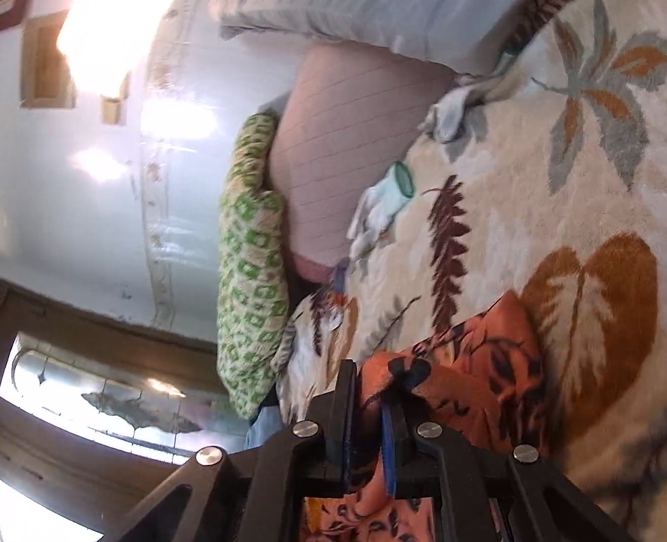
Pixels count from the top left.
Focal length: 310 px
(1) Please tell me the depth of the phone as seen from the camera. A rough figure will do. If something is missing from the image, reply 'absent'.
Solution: absent
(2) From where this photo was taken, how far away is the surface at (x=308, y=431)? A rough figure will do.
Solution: 8 centimeters.
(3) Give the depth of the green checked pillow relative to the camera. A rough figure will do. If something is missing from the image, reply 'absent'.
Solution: 59 centimeters.
